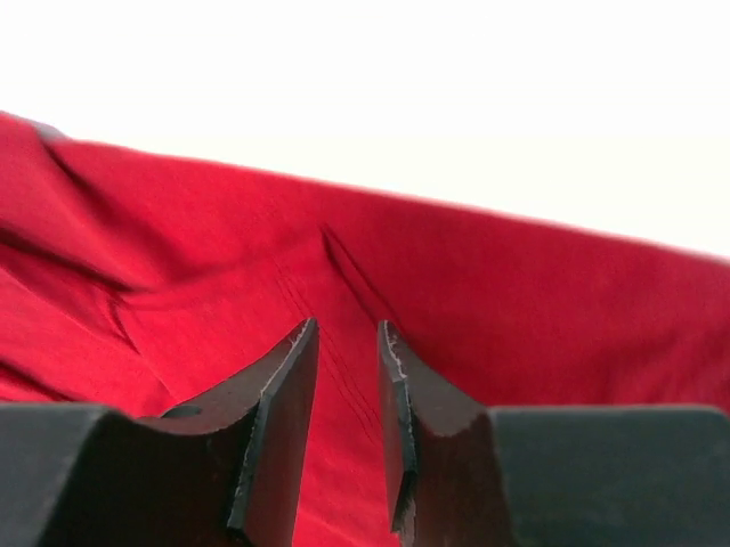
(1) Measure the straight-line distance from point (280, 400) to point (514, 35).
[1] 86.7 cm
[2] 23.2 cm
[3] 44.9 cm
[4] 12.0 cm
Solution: 4
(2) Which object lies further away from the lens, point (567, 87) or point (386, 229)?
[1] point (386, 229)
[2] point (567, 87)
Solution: 1
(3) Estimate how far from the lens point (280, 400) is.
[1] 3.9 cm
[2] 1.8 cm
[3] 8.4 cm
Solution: 3
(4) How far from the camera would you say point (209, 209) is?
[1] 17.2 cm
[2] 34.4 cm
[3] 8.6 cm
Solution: 1
